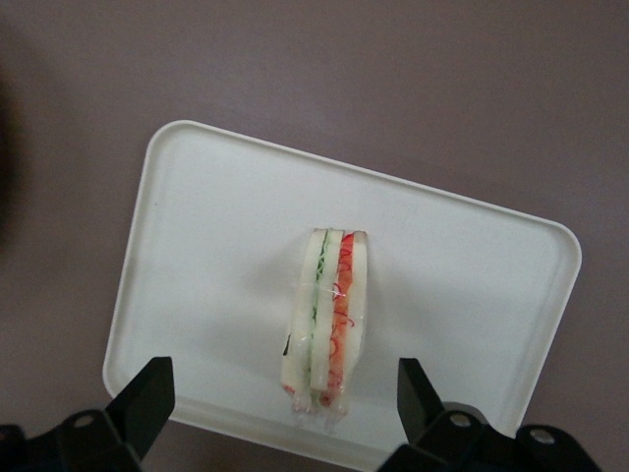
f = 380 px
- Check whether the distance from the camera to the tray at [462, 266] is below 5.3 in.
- No
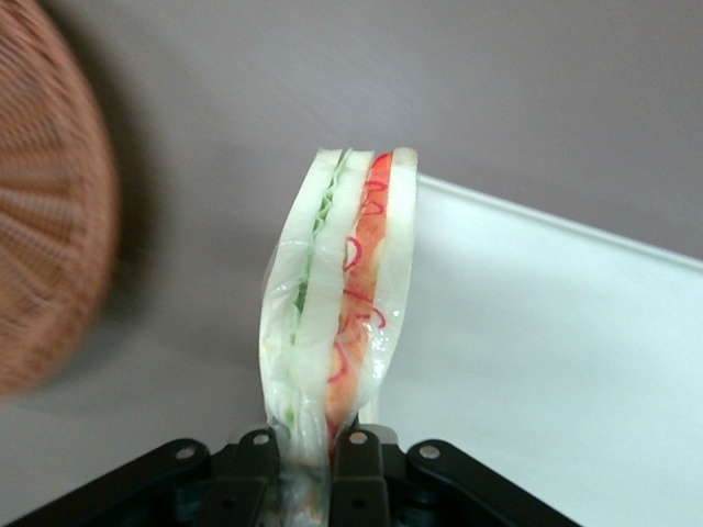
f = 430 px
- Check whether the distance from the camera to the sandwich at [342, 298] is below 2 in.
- No
